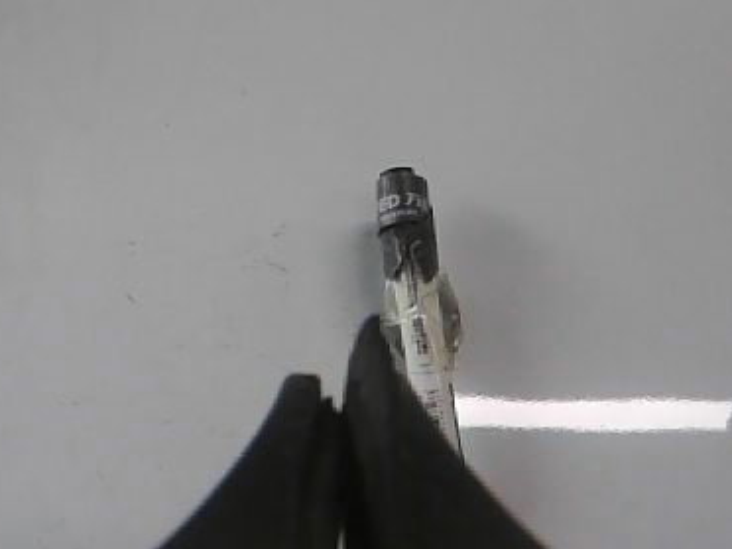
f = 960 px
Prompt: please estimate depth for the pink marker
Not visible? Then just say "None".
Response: None

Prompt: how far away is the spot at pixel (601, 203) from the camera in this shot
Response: Around 14.9 inches.

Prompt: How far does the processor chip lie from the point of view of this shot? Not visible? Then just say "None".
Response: None

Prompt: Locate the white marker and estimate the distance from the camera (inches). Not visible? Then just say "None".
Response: (414, 266), 13.5 inches

